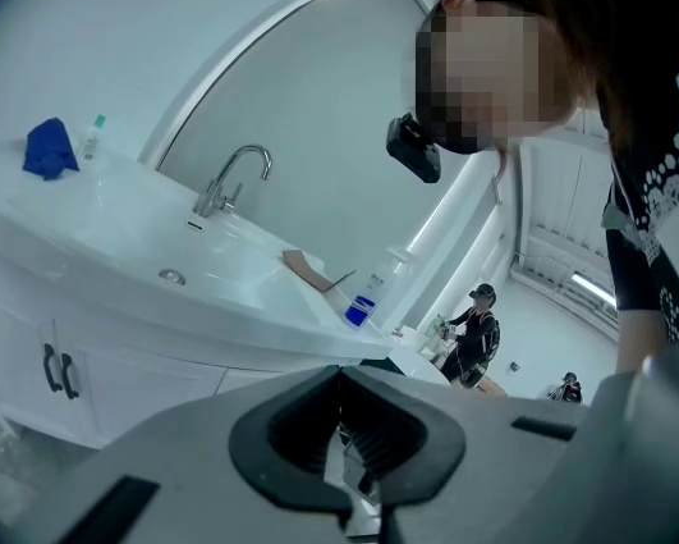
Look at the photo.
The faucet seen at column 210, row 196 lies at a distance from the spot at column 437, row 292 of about 232 centimeters.
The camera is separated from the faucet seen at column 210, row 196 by 47 centimeters.
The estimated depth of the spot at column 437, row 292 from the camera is 215 centimeters.
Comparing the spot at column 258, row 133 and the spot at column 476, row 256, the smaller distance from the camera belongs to the spot at column 258, row 133.
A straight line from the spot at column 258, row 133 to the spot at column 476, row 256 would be 259 centimeters long.
